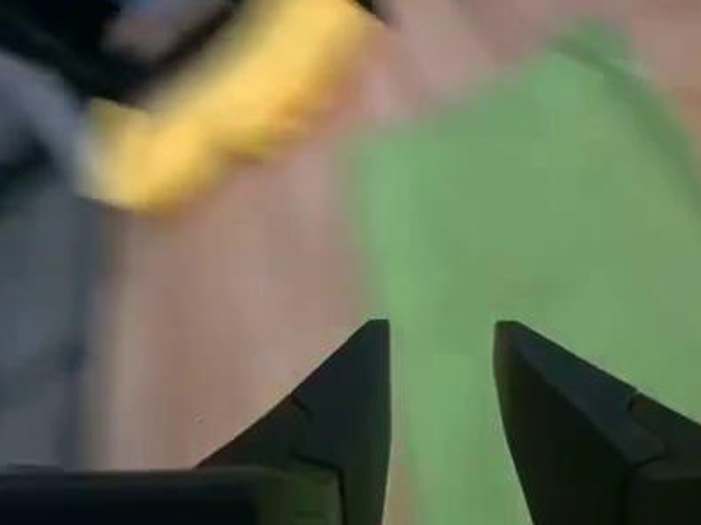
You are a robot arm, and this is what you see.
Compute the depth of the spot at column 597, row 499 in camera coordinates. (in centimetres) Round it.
about 7 centimetres

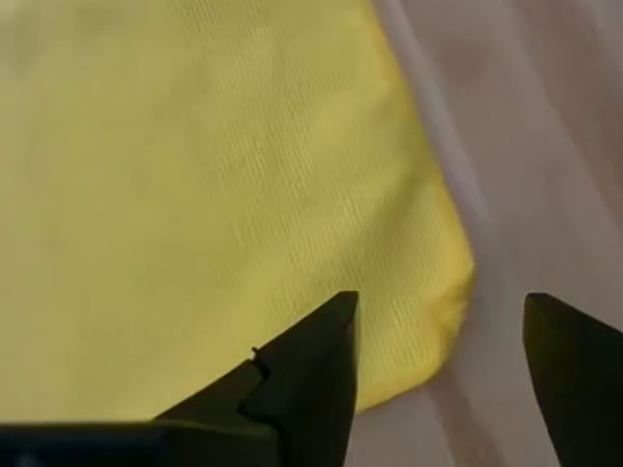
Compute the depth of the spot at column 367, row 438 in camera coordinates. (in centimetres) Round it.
about 18 centimetres

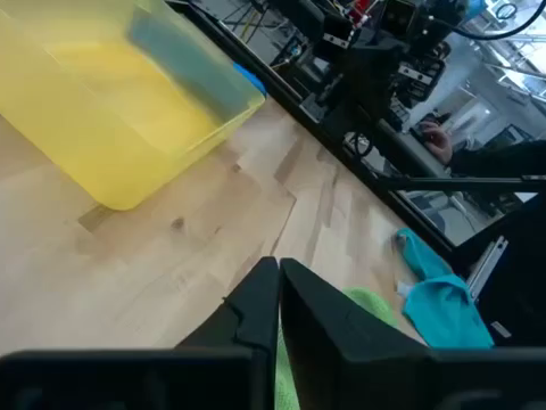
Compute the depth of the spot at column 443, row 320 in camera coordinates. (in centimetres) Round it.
about 41 centimetres

